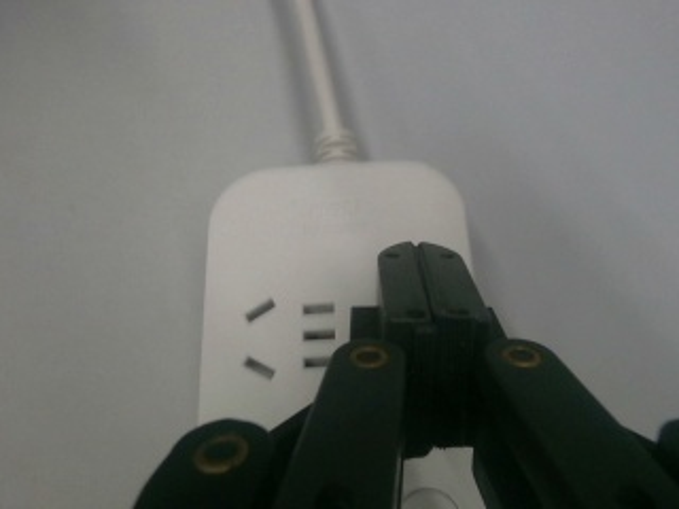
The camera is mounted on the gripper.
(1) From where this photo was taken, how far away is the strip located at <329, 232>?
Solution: ~12.0 cm
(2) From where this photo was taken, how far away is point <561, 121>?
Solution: ~16.5 cm
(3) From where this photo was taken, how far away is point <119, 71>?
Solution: ~18.1 cm
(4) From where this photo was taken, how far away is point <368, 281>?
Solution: ~11.5 cm
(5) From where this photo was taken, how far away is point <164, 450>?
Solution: ~13.4 cm
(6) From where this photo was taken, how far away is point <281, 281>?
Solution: ~11.7 cm
